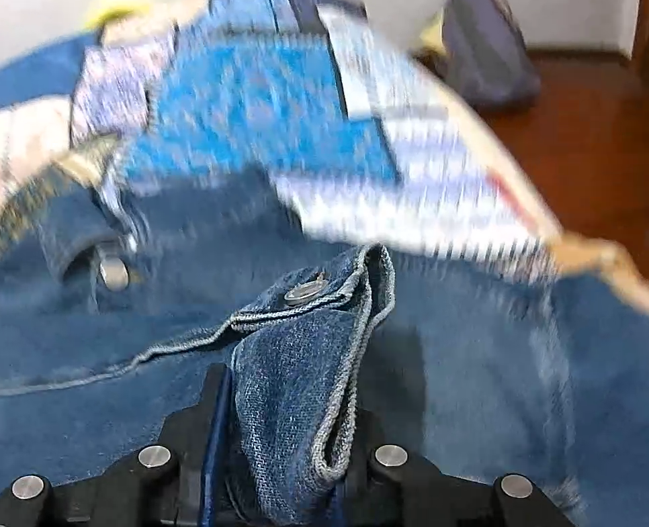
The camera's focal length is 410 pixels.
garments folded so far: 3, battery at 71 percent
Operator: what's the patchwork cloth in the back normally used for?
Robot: it looks like a quilt or bed cover, which is normally used to cover a bed or keep someone warm.
Operator: Check if pixel x=27, y=493 is closer to camera than pixel x=550, y=52. Reply YES or NO.
Robot: YES.
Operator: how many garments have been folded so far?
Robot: 3 garments
Operator: quick check: the jacket near x=44, y=403 or the grey bag near x=487, y=47 closer to cam?
Robot: The jacket.
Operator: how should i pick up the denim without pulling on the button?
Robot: grip a thick fold of the fabric away from the button and lift it slowly.
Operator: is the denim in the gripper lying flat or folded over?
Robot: folded over
